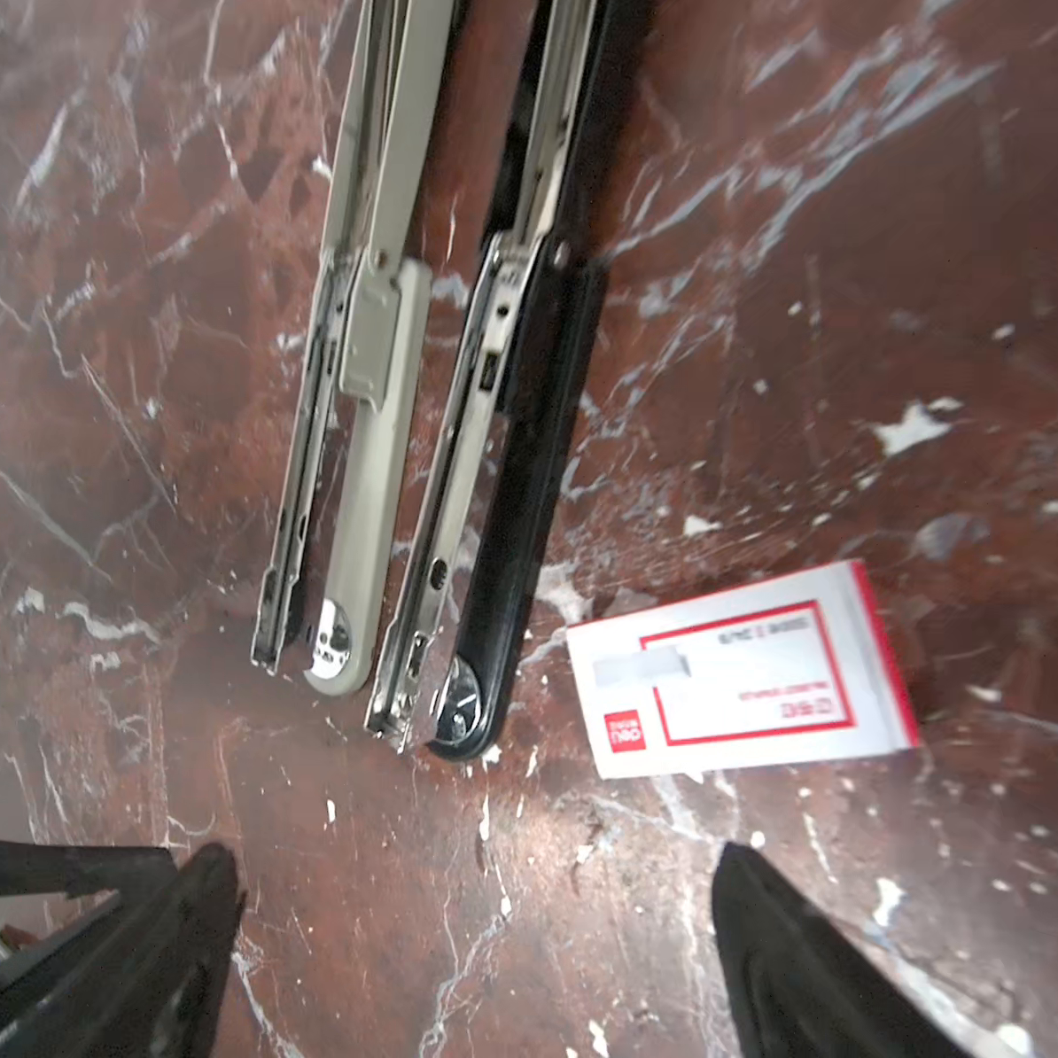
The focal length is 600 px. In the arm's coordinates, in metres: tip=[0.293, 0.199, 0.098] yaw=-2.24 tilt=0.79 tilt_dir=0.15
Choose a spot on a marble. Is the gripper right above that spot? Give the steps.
Marble: pixel (965, 229)
Spot straight below the gripper: (643, 741)
Error right in the image ~ 0.071 m
Error up in the image ~ 0.112 m
Image right, in the arm's axes = (cos(yaw), sin(yaw)) = (cos(-2.24), sin(-2.24)) = (-0.620, -0.784)
Image up, in the arm's axes = (-sin(yaw), cos(yaw)) = (0.784, -0.620)
Move = error right * image right + error up * image up = 0.071 * (-0.620, -0.784) + 0.112 * (0.784, -0.620) = (0.044, -0.125) m
Goal = tip + move = (0.293, 0.199) + (0.044, -0.125) = (0.337, 0.074) m
Length of the move = sqrt(0.044**2 + (-0.125)**2) = 0.133 m
Lined up (within 0.02 m)? 0.133 >= 0.02, so no
